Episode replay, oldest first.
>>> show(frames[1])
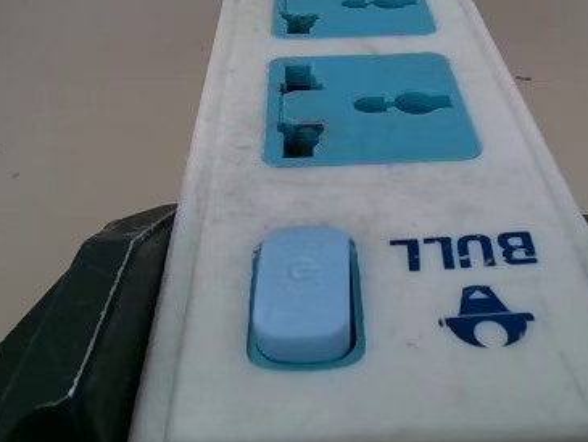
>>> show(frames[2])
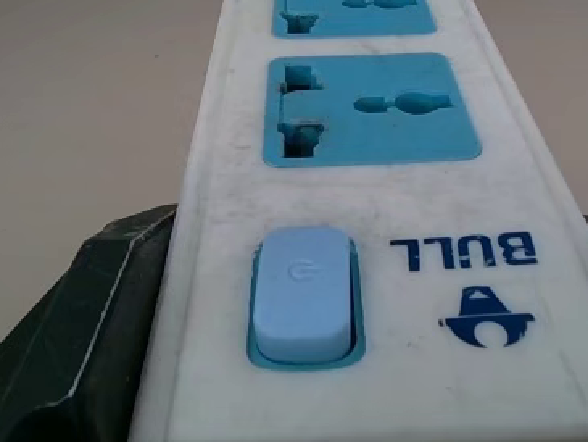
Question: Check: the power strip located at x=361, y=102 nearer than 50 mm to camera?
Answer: no

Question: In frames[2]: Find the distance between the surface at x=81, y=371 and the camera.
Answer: 61 mm

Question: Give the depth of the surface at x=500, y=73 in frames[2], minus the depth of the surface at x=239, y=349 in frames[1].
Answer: 39 mm

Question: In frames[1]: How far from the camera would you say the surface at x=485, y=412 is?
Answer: 62 mm

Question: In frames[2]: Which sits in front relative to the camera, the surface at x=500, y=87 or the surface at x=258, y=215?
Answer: the surface at x=258, y=215

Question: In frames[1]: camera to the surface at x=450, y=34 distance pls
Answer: 118 mm

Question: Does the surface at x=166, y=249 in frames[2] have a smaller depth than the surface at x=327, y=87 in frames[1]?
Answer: yes

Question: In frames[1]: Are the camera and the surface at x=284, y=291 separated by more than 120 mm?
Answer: no

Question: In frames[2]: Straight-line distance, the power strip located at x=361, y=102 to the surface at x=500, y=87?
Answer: 23 mm

